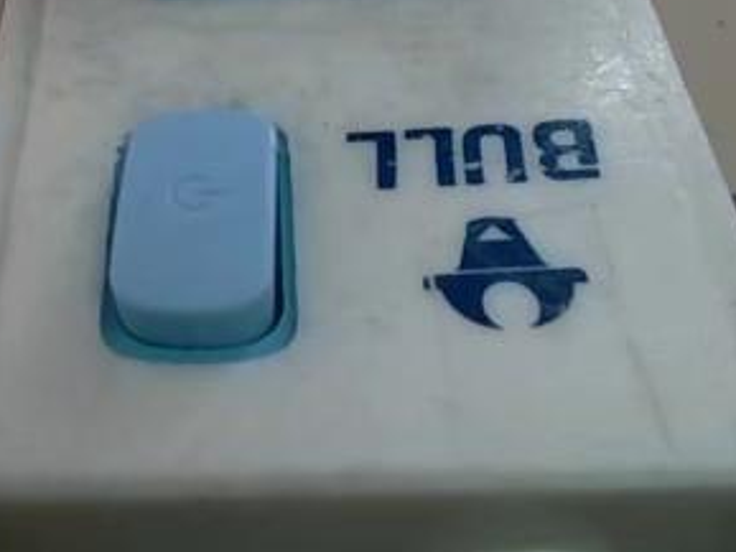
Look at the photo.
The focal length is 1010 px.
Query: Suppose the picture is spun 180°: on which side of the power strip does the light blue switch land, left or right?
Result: Right
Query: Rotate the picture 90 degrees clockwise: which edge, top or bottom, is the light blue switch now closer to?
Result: Top
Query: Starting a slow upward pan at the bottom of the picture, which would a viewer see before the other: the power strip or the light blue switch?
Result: The power strip
